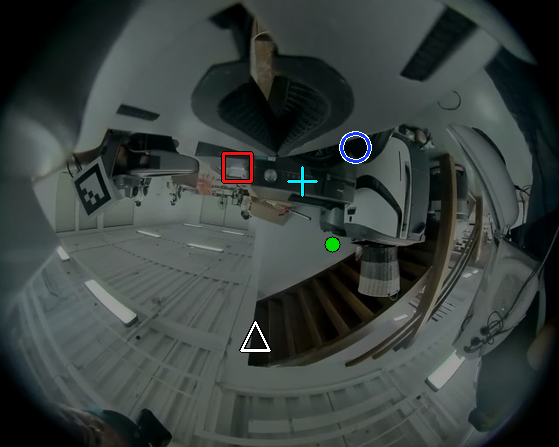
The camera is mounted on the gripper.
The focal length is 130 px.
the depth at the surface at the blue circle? 0.54 m.
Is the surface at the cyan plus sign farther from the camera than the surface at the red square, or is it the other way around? The surface at the red square.
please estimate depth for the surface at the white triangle 1.38 m.
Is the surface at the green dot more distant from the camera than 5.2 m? No.
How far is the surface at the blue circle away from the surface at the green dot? 1.83 m.
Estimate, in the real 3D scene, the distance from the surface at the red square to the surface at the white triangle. 2.10 m.
